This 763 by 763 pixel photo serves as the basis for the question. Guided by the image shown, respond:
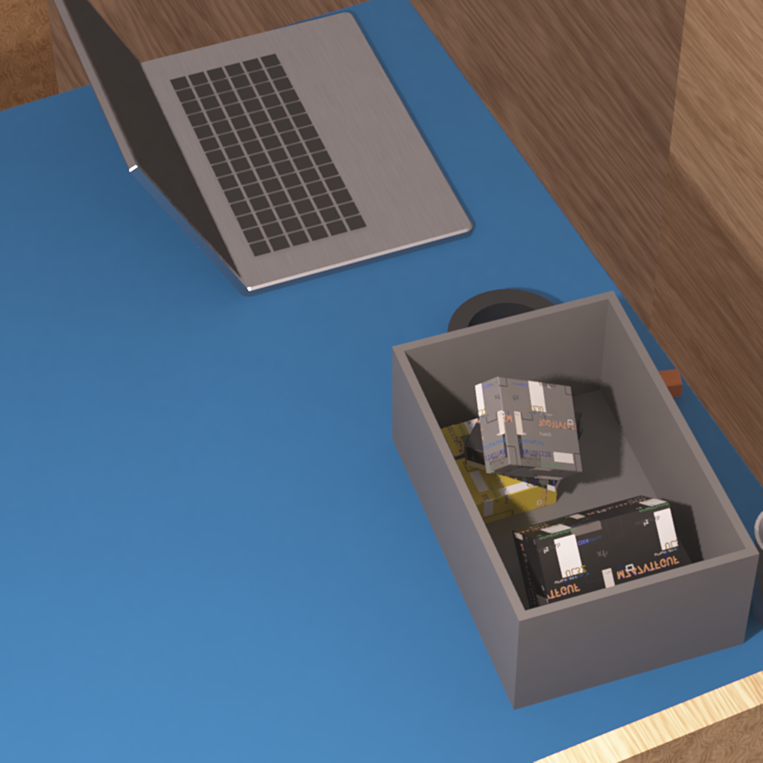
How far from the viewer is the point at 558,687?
1.975 m

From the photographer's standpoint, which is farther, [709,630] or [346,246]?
[346,246]

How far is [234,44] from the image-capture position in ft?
8.200

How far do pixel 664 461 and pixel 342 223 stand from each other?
43.1 cm

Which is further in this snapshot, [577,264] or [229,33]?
[229,33]

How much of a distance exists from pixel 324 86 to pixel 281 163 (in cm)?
11.9

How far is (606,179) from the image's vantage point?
361.0cm

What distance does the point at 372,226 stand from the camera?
7.628 ft

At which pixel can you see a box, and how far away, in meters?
[596,549], 1.978 meters

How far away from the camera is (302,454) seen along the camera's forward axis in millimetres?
2156

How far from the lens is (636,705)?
1980 mm

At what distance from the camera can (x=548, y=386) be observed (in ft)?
6.696

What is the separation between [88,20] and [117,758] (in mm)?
744

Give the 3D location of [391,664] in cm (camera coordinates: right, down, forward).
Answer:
(0.8, 23.0, 200.7)

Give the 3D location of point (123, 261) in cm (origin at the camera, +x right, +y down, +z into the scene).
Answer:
(-24.1, -11.2, 231.3)

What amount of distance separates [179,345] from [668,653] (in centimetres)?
54.5

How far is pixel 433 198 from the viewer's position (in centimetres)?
235.0
